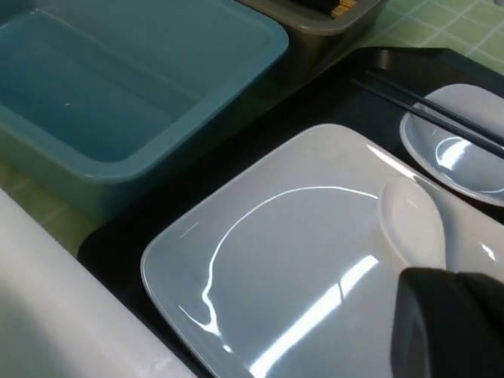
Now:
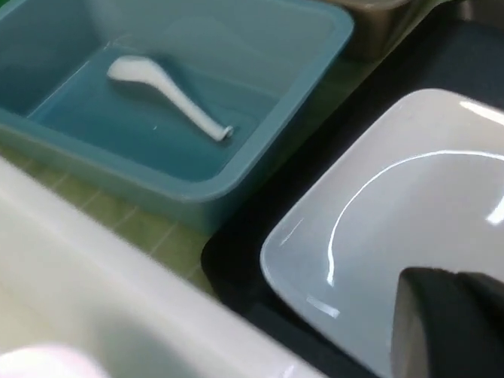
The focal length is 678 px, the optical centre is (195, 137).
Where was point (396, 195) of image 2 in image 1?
[290, 219]
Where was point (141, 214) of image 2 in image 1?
[34, 187]
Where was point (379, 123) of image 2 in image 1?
[289, 146]
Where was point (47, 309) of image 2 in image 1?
out of view
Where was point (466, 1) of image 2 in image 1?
[385, 51]
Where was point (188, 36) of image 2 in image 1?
[121, 19]
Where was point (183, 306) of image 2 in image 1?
[60, 284]
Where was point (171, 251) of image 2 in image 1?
[58, 230]
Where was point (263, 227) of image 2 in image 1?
[156, 224]
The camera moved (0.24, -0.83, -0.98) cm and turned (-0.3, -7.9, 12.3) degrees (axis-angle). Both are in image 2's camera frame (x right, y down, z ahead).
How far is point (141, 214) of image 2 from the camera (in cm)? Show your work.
Same point in image 1: (34, 187)
Lens distortion: small
With the camera's turn undone = (34, 187) rotated by (0.3, 7.9, -12.3) degrees = (143, 205)
Disparity in y = 205 − 214 = -9 px, too small to triangulate
Depth by eye ≈ 53.4 cm
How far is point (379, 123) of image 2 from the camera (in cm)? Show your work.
Same point in image 1: (289, 146)
Lens distortion: small
With the camera's turn undone = (289, 146) rotated by (0.3, 7.9, -12.3) degrees = (385, 112)
Disparity in y = 112 − 123 = -11 px
Pixels from centre = 112 − 137 = -25 px
Depth = (focal length × move down − pixels from centre × move ahead) ÷ disparity = (678 × (-0.83) − (-25) × (-0.98)) ÷ (-11) = (-562.74 − 24.5) ÷ (-11) = -587.24 ÷ (-11) = 53.4 cm
